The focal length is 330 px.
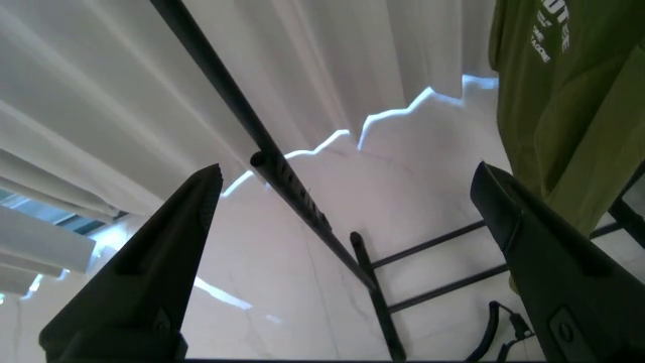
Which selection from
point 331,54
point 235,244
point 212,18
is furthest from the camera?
point 235,244

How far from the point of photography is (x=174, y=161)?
1254 mm

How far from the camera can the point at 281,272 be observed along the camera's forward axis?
115.9cm

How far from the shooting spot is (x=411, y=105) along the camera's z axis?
52.79 inches

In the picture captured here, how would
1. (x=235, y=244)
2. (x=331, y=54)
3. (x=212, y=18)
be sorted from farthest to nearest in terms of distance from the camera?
1. (x=235, y=244)
2. (x=331, y=54)
3. (x=212, y=18)

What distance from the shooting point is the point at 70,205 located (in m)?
1.284

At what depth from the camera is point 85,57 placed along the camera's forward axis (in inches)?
33.84

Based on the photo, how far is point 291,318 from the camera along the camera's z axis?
42.11 inches

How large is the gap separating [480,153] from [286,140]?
72.9cm

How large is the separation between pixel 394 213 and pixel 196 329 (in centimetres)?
80.9

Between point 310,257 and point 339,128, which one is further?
point 339,128

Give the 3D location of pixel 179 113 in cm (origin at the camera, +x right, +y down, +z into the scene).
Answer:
(-46.9, -23.3, 108.5)

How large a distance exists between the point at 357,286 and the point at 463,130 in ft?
2.260

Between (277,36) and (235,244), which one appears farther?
(235,244)

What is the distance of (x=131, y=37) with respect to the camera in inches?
33.64

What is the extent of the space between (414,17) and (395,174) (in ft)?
1.736

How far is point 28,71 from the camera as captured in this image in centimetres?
84.6

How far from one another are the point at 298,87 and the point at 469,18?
1.963 ft

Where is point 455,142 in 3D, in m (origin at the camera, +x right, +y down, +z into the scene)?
(0.491, -0.149, 1.199)

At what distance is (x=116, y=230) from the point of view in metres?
1.506

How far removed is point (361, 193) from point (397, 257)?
28.0 cm

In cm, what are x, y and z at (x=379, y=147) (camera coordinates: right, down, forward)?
(23.1, -14.1, 129.7)

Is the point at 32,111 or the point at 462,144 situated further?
the point at 462,144
